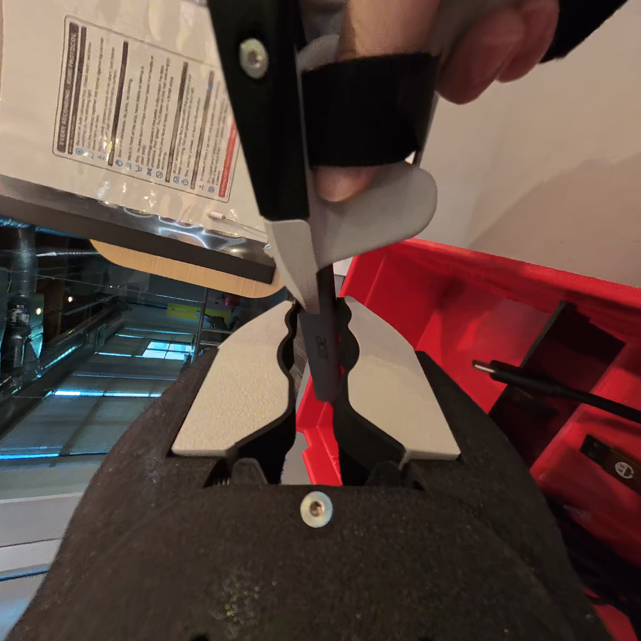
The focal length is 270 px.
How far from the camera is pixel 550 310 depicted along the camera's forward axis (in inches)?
6.65

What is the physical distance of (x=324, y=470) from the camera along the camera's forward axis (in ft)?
0.794

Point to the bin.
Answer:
[468,294]

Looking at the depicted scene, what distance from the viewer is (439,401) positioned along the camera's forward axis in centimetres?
7.5

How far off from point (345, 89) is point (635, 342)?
183 mm

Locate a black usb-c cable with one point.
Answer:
[555,392]

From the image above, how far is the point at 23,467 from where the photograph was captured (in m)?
2.989

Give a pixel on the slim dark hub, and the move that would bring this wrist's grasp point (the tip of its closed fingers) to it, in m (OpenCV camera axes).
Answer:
(321, 347), offset (0.001, 0.023, 0.004)

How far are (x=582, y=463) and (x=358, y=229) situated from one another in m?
0.191

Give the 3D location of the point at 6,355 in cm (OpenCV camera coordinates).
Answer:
(-351.1, 39.3, 300.4)

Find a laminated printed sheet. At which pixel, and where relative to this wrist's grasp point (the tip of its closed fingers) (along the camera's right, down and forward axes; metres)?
[139,104], offset (-0.184, -0.212, 0.130)

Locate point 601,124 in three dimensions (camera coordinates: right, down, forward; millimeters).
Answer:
(184, -129, 176)

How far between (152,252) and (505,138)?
1.201 feet

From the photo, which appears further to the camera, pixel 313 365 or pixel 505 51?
pixel 313 365

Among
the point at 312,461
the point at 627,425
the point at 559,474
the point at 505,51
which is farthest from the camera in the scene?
the point at 312,461

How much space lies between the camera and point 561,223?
0.187m

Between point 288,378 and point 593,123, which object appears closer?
point 288,378

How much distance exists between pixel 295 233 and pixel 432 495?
0.260 feet

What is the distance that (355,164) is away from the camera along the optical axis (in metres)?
0.074

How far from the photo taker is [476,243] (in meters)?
0.243

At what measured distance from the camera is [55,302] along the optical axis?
4.103 metres
